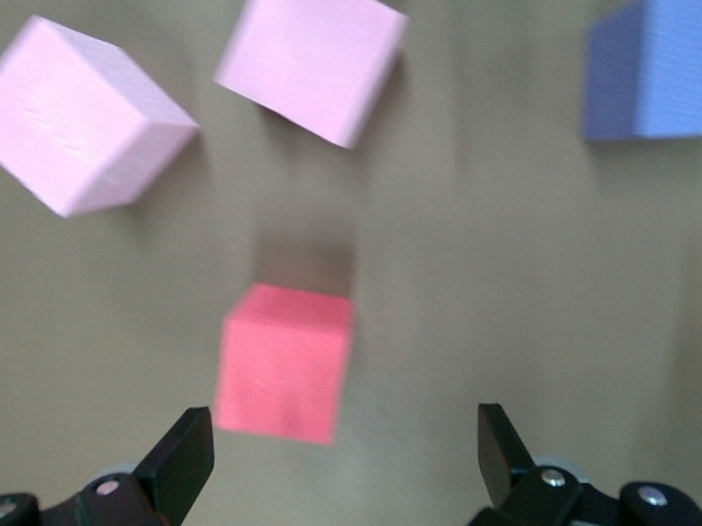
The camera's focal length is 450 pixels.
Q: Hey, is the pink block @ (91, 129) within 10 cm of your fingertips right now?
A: No.
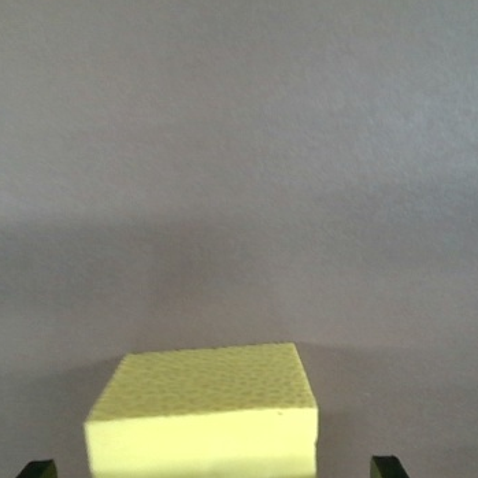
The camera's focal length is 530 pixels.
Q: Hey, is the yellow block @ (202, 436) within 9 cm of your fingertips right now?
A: Yes.
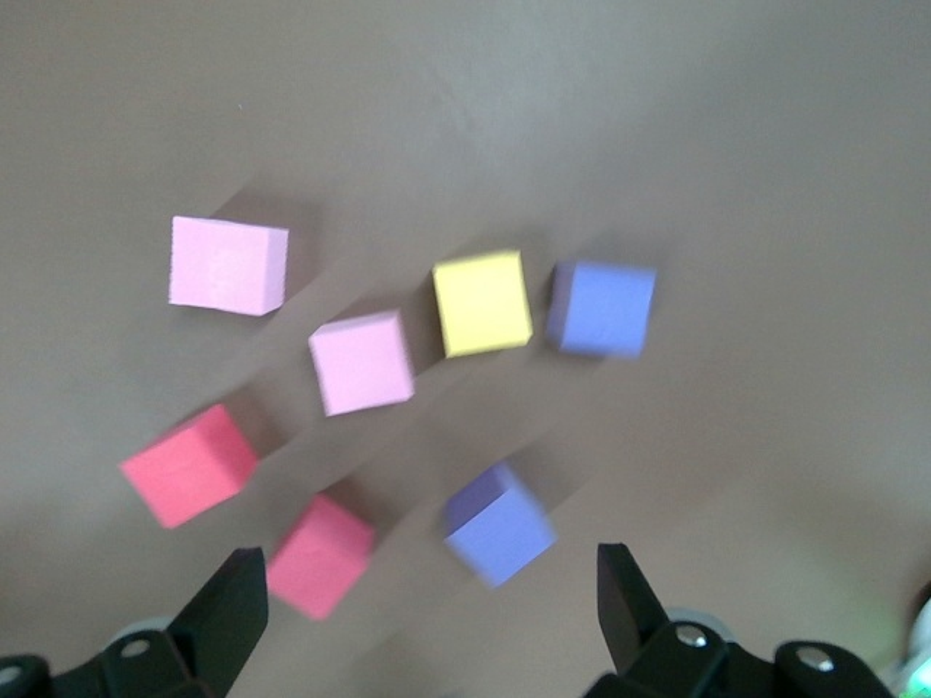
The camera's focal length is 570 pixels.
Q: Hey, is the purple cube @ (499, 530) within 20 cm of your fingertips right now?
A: No.
